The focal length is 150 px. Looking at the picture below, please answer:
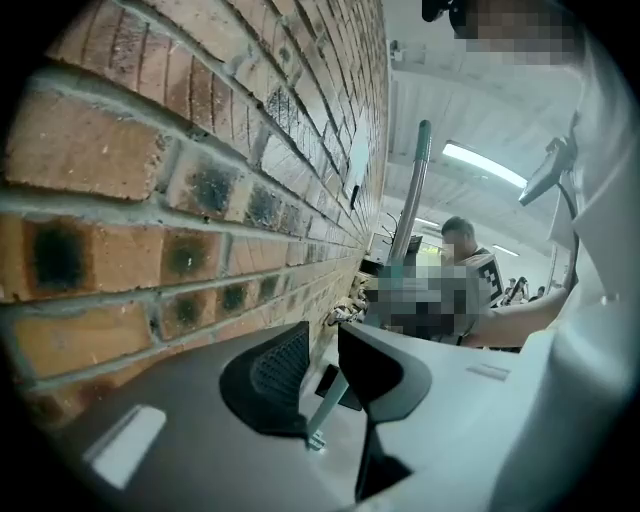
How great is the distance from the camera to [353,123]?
0.352m

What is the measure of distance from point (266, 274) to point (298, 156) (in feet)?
0.604

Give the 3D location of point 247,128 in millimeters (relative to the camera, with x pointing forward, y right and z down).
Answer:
(113, -72, -120)

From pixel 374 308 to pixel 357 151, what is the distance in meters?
0.509

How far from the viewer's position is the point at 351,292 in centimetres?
205.2

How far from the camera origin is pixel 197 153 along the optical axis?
0.084m

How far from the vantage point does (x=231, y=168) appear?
0.385ft

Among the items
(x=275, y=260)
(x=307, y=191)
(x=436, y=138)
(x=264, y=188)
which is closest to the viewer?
(x=264, y=188)

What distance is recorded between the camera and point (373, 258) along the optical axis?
2.899m

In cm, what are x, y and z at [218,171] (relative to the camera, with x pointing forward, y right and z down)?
(10.7, -9.0, -7.0)

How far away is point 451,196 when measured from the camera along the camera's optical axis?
2.572 meters

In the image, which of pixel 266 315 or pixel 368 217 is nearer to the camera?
pixel 266 315

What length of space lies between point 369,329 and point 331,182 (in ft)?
1.110

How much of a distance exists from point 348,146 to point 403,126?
198.3 cm

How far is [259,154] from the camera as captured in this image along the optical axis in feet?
0.459

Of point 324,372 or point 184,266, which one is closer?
point 184,266

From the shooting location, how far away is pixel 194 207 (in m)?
0.098

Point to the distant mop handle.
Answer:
(412, 190)
